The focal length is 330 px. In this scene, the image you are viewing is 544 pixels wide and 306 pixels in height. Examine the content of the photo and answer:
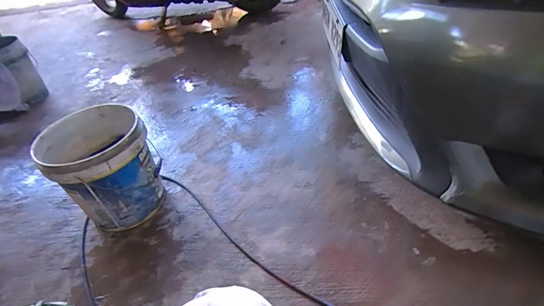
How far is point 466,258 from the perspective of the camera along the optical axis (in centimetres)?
89.3

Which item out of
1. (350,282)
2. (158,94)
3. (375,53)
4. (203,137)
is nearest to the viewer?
(375,53)

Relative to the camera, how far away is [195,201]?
117.8 cm

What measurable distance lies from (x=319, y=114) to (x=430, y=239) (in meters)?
0.74

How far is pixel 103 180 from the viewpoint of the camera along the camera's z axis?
965 millimetres

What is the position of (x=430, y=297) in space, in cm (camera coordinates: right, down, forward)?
(39.7, 36.1, 82.0)

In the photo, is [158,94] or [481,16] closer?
[481,16]

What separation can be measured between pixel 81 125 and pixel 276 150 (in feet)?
2.33

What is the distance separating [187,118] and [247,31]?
110.9 centimetres

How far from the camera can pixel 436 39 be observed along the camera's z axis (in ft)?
3.28

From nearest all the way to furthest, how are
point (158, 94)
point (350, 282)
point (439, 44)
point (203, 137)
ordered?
point (350, 282) → point (439, 44) → point (203, 137) → point (158, 94)

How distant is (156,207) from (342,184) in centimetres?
66.1

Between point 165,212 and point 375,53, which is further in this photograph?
point 165,212

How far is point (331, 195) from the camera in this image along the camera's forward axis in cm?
111.7

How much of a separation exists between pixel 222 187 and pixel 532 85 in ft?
3.10

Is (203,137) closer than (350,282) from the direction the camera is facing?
No

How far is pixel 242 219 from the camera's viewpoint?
1.09 m

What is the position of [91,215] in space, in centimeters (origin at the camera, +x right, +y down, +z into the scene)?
(-58.0, 19.9, 105.1)

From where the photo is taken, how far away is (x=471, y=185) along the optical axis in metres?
0.71

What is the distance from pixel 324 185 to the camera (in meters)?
1.16

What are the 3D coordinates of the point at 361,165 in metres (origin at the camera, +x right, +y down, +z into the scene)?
(0.331, 0.046, 1.216)

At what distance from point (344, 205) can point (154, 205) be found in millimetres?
653

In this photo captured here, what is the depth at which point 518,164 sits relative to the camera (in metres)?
0.68
